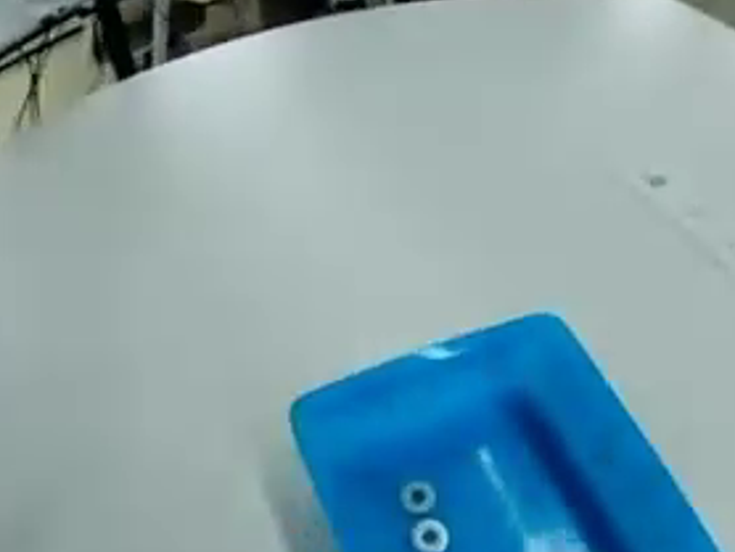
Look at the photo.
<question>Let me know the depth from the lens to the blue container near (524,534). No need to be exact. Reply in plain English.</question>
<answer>The range from the camera to the blue container near (524,534) is 21 cm.</answer>
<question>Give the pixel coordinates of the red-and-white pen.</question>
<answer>I don't see the red-and-white pen anywhere in the frame.</answer>
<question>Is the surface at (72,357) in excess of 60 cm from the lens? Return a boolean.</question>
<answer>False</answer>
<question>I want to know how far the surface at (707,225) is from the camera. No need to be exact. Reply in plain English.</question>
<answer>The distance between the lens and the surface at (707,225) is 36 cm.</answer>
